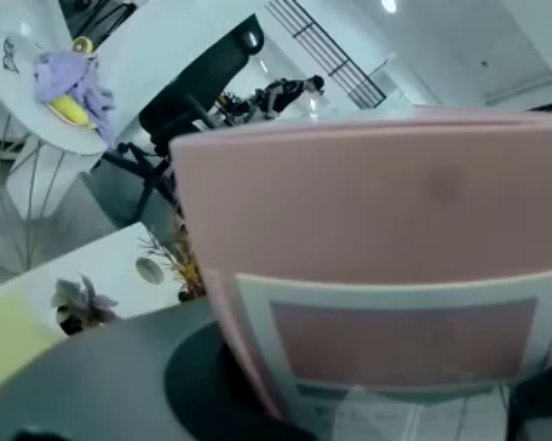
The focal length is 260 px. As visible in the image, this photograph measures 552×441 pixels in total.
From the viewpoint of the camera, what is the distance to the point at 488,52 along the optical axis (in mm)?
3653

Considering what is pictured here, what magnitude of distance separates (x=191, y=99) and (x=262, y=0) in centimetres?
54.9

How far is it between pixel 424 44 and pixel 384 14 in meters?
1.342

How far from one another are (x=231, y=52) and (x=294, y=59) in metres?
5.232

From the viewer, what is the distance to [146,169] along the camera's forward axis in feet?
4.861

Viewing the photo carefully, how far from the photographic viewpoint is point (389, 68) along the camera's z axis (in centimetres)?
615.2

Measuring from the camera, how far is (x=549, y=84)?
9.547 feet

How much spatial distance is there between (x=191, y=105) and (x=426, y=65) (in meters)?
6.776

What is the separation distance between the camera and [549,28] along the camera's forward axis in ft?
2.119

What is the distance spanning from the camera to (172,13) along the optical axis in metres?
0.866

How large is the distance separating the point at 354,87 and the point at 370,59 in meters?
0.925

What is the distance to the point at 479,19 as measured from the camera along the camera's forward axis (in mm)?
3107

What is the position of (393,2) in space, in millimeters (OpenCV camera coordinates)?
(2321, -5024, 4250)

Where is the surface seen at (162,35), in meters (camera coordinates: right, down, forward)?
(-0.503, -0.659, 0.906)

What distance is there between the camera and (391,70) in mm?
6172

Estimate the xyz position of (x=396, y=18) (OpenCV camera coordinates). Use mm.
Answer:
(2607, -4952, 4667)

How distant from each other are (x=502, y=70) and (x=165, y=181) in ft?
22.181

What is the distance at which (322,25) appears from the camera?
532.6 centimetres
